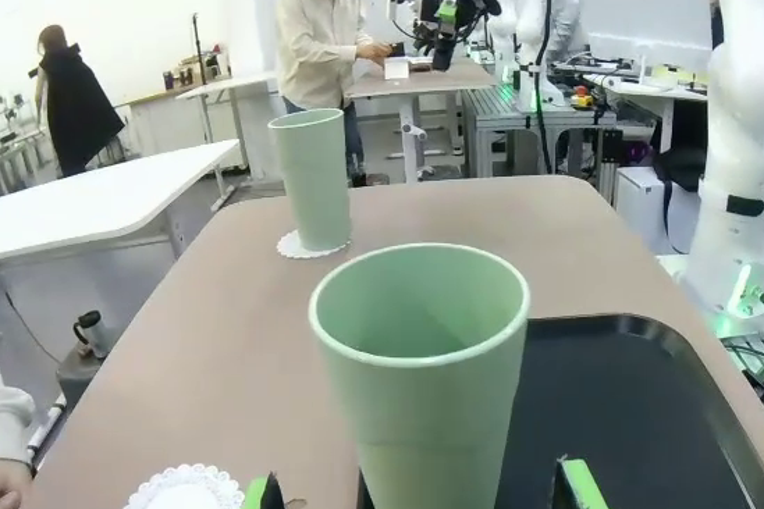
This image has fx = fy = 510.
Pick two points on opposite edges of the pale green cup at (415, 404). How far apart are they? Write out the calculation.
Physical size ~ 7.0 cm
Edge pixels: (351, 426), (520, 369)
Size in pixels = sqrt((520 - 351)**2 + (426 - 369)**2) = 178 px
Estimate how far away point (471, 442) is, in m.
0.194
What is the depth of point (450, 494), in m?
0.215
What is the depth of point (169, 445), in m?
0.348
